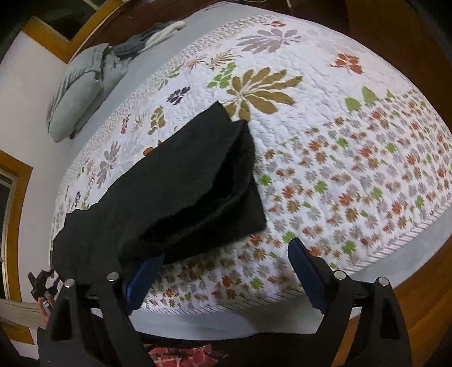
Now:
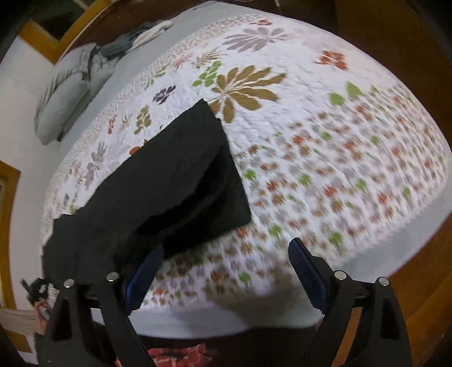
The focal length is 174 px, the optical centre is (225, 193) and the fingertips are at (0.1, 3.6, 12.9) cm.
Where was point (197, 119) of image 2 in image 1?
[212, 121]
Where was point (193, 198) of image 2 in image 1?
[207, 200]
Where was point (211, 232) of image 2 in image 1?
[225, 236]
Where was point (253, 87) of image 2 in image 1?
[269, 89]
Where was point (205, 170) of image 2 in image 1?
[219, 173]
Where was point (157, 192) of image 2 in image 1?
[171, 195]
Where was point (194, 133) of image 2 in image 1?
[209, 136]
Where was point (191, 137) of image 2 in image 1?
[206, 140]
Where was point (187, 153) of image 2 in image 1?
[201, 155]
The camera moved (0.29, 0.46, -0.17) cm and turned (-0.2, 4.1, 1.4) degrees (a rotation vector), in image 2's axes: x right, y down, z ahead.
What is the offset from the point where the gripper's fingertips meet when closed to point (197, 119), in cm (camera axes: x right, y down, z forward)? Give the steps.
Same point in image 1: (212, 121)
Lens distortion: small
With the camera's turn undone = (212, 121) rotated by (0.2, -4.1, -1.4) degrees = (198, 120)
Shift in x = 198 - 197 = 1 px, too small to triangulate
Depth ~ 24.3 cm
Right of the camera ~ -4.2 cm
Down from the camera ~ -11.1 cm
From the fingertips = (right, down, depth) - fingertips = (-4.2, -11.1, 24.3) - (0.1, 3.6, 12.9) = (-4.3, -14.7, 11.4) cm
Would the fingertips close on that exact spot? no
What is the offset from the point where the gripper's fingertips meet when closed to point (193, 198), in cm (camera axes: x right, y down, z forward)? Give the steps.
Same point in image 1: (207, 200)
Lens distortion: small
With the camera's turn undone = (207, 200) rotated by (0.2, -4.1, -1.4) degrees = (194, 200)
Shift in y = 200 - 198 = 2 px, too small to triangulate
Depth ~ 20.8 cm
Right of the camera = (x - centre x) * depth / focal length = (193 - 225) * 20.8 / 174 = -3.8 cm
Down from the camera = (y - centre y) * depth / focal length = (198 - 193) * 20.8 / 174 = 0.6 cm
From the fingertips = (right, down, depth) - fingertips = (-3.8, 0.6, 20.8) - (0.1, 3.6, 12.9) = (-3.9, -3.0, 7.9) cm
Would the fingertips close on that exact spot? no
